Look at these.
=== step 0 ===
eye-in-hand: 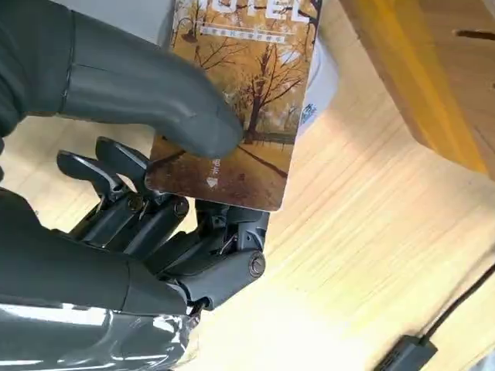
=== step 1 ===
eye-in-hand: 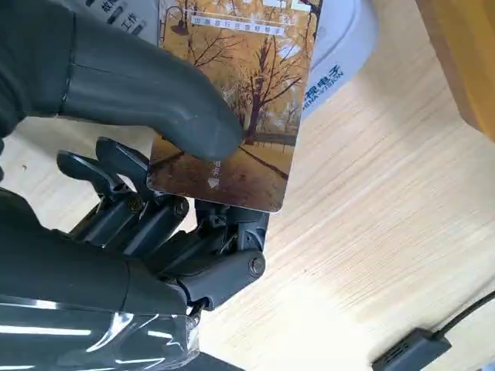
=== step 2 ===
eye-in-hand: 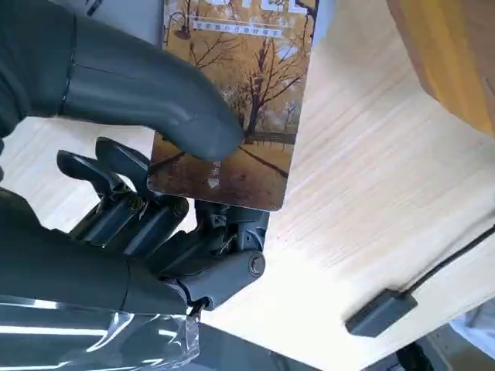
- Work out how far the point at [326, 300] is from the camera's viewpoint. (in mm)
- Approximately 371 mm.
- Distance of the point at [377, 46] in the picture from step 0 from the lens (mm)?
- Maybe 186 mm.
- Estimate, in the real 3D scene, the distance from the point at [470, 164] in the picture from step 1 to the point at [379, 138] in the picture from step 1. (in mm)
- The distance is about 80 mm.
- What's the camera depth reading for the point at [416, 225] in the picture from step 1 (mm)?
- 255 mm, roughly.
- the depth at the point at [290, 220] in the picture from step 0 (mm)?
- Roughly 235 mm.
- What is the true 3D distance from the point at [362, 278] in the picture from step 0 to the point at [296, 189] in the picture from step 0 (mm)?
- Estimated: 130 mm.
